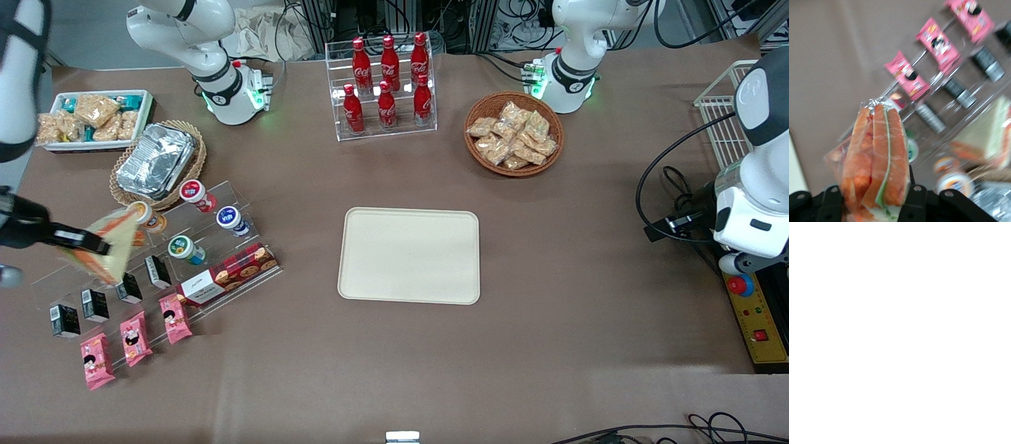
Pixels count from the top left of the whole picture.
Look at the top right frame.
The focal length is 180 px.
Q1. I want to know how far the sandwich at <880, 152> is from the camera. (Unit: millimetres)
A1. I'd say 134 millimetres.

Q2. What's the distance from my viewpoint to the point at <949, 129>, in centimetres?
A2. It's roughly 53.2 centimetres from the lens.

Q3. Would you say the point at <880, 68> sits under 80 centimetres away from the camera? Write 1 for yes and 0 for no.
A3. 1

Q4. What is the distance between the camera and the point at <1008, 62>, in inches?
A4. Maybe 19.6 inches.

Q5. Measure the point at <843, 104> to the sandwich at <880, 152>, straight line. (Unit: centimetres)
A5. Estimated: 43.7 centimetres.

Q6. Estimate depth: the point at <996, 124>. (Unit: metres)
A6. Somewhere near 0.319 metres.

